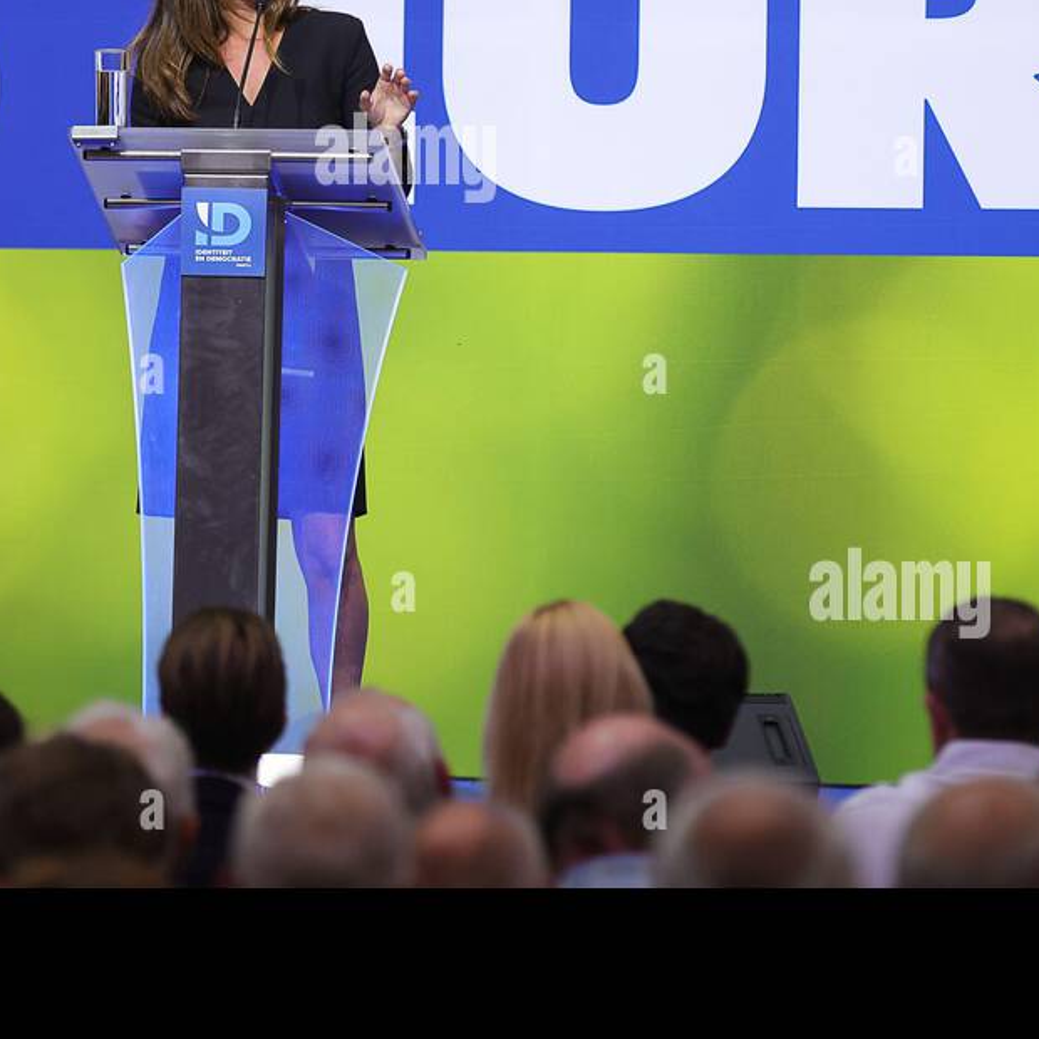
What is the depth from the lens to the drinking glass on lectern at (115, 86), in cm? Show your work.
Edge pixels: (113, 48), (113, 126)
Real size across the line of sight: about 13.0 cm
Size in pixels = 126 - 48 = 78 px
Focal length: about 4660 px
Depth = focal length * real size / size in pixels = 4660 * 13.0 / 78 = 776.7 cm
